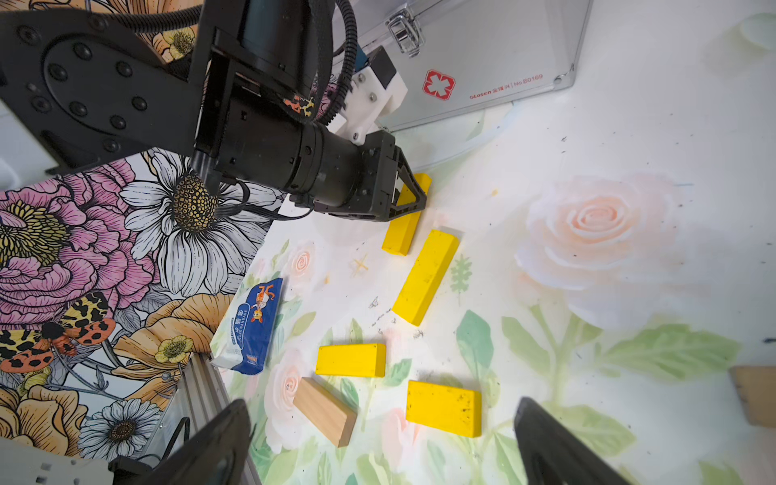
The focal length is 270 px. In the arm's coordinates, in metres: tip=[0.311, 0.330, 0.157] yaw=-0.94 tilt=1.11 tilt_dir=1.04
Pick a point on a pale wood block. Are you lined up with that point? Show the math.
Pale wood block: at (325, 409)
Going straight down, the gripper lands at: (512, 412)
Gap right in the image ≈ -0.187 m
Gap up in the image ≈ 0.003 m
Image right, in the arm's axes = (cos(yaw), sin(yaw)) = (cos(-0.94), sin(-0.94)) = (0.590, -0.808)
Image up, in the arm's axes = (-sin(yaw), cos(yaw)) = (0.808, 0.590)
Move = gap right × image right + gap up × image up = -0.187 × (0.590, -0.808) + 0.003 × (0.808, 0.590) = (-0.108, 0.153) m
Goal = tip + move = (0.311, 0.330) + (-0.108, 0.153) = (0.203, 0.483) m
Distance to move = √((-0.108)² + 0.153²) = 0.187 m
Lined up (within 0.02 m)? 0.187 ≥ 0.02, so no
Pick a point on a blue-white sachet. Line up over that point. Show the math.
Blue-white sachet: at (253, 328)
Going straight down, the gripper lands at: (512, 412)
Gap right in the image ≈ -0.355 m
Gap up in the image ≈ 0.107 m
Image right, in the arm's axes = (cos(yaw), sin(yaw)) = (cos(-0.94), sin(-0.94)) = (0.590, -0.808)
Image up, in the arm's axes = (-sin(yaw), cos(yaw)) = (0.808, 0.590)
Move = gap right × image right + gap up × image up = -0.355 × (0.590, -0.808) + 0.107 × (0.808, 0.590) = (-0.123, 0.350) m
Goal = tip + move = (0.311, 0.330) + (-0.123, 0.350) = (0.188, 0.680) m
Distance to move = √((-0.123)² + 0.350²) = 0.371 m
Already lined up (within 0.02 m)? 0.371 ≥ 0.02, so no
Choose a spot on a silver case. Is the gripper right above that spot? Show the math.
Silver case: at (483, 54)
Going straight down, the gripper lands at: (512, 412)
Gap right in the image ≈ 0.054 m (measured in the arm's xy plane; from this camera angle, the point appears left of the landing spot)
Gap up in the image ≈ 0.289 m
Image right, in the arm's axes = (cos(yaw), sin(yaw)) = (cos(-0.94), sin(-0.94)) = (0.590, -0.808)
Image up, in the arm's axes = (-sin(yaw), cos(yaw)) = (0.808, 0.590)
Move = gap right × image right + gap up × image up = 0.054 × (0.590, -0.808) + 0.289 × (0.808, 0.590) = (0.265, 0.127) m
Goal = tip + move = (0.311, 0.330) + (0.265, 0.127) = (0.576, 0.457) m
Distance to move = √(0.265² + 0.127²) = 0.294 m
Lined up (within 0.02 m)? 0.294 ≥ 0.02, so no
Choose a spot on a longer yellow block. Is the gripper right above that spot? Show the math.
Longer yellow block: at (426, 281)
Going straight down, the gripper lands at: (512, 412)
Gap right in the image ≈ -0.055 m
Gap up in the image ≈ 0.108 m
Image right, in the arm's axes = (cos(yaw), sin(yaw)) = (cos(-0.94), sin(-0.94)) = (0.590, -0.808)
Image up, in the arm's axes = (-sin(yaw), cos(yaw)) = (0.808, 0.590)
Move = gap right × image right + gap up × image up = -0.055 × (0.590, -0.808) + 0.108 × (0.808, 0.590) = (0.055, 0.108) m
Goal = tip + move = (0.311, 0.330) + (0.055, 0.108) = (0.366, 0.438) m
Distance to move = √(0.055² + 0.108²) = 0.121 m
Lined up (within 0.02 m)? 0.121 ≥ 0.02, so no
